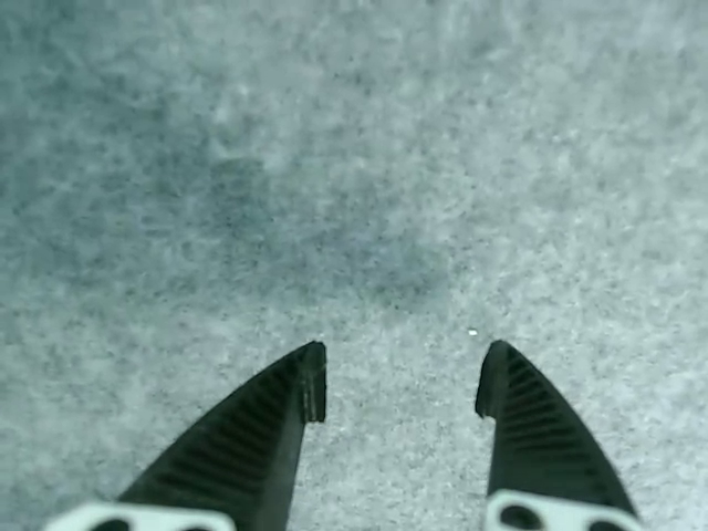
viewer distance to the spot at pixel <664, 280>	13.5 centimeters
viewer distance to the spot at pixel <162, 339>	14.0 centimeters
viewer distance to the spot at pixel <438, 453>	15.5 centimeters
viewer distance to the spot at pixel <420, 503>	16.3 centimeters
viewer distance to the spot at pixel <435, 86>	11.7 centimeters
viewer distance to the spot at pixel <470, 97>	11.8 centimeters
